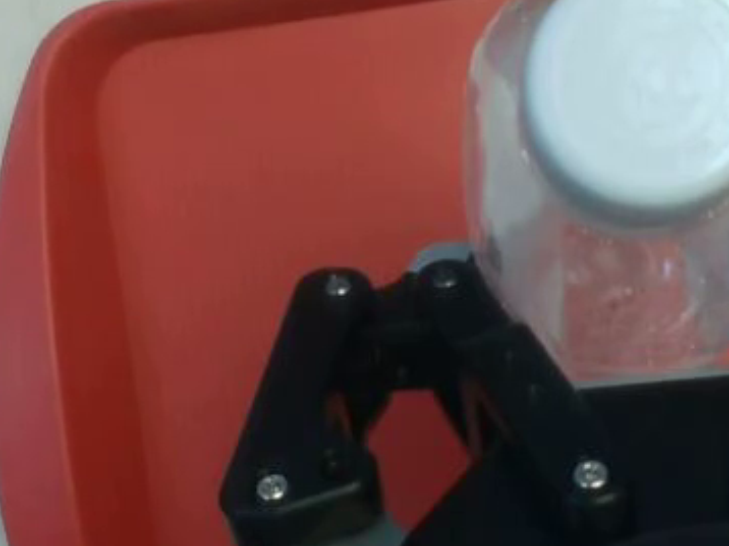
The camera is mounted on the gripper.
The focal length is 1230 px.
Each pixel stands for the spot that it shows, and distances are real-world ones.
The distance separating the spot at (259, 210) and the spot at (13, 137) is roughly 76 mm.
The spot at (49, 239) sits 384 mm from the camera.
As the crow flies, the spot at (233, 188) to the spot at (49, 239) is 57 mm.
